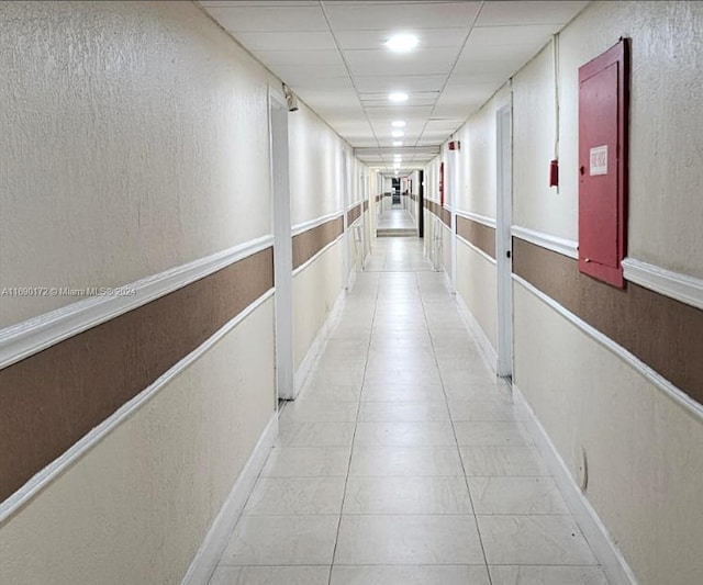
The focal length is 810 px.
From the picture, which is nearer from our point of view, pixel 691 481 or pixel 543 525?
pixel 691 481

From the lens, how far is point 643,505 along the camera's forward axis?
259 cm

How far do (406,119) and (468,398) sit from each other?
337cm

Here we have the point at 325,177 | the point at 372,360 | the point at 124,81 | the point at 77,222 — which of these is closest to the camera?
the point at 77,222

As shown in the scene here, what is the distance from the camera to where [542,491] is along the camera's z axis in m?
3.93

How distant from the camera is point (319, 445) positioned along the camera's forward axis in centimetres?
473

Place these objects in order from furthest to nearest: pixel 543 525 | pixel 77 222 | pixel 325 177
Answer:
1. pixel 325 177
2. pixel 543 525
3. pixel 77 222

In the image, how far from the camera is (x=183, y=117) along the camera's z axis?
2.84 metres

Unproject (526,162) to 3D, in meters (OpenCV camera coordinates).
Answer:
(1.04, -0.77, 4.81)

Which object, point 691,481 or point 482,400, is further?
point 482,400

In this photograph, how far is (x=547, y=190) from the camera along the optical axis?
13.7ft

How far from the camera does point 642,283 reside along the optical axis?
253 centimetres

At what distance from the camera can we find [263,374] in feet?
14.6

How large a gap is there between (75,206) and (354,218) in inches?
463

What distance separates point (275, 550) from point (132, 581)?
3.91 ft

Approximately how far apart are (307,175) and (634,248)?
4.42m

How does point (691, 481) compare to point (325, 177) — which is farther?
point (325, 177)

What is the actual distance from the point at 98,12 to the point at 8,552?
4.25ft

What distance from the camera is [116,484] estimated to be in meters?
2.11

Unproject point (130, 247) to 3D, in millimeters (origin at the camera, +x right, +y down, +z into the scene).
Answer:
(-613, -125, 2242)

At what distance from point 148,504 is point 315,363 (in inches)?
177

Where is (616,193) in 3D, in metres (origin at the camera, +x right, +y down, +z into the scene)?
(0.91, -0.34, 2.78)

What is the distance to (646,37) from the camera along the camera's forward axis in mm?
2479
